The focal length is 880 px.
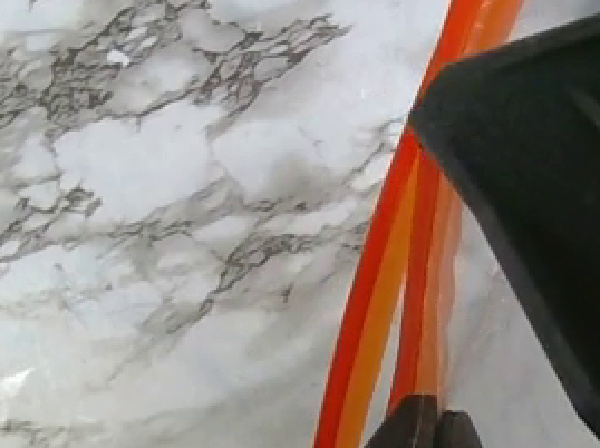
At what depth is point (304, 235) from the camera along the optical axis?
0.365 meters

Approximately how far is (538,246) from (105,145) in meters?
0.268

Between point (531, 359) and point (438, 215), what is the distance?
0.716ft

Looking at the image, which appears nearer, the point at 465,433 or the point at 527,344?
the point at 465,433

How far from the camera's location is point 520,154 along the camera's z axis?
126 millimetres

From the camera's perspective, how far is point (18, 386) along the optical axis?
348 millimetres

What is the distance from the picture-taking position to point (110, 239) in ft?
1.174

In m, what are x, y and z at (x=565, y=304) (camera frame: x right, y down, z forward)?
(0.034, 0.010, 0.108)

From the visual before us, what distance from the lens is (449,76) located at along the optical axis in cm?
14.1

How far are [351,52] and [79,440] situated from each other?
0.621 ft

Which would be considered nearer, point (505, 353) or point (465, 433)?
point (465, 433)

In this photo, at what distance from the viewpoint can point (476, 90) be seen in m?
0.135

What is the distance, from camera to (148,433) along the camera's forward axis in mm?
349

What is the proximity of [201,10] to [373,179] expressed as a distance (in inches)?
3.75

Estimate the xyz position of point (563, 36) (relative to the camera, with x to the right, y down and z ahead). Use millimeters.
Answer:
(37, -27, 123)

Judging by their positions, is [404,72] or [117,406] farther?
[404,72]

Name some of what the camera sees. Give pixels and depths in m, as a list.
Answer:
- zipper (418, 257): 0.167 m

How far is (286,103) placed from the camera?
37.2 centimetres
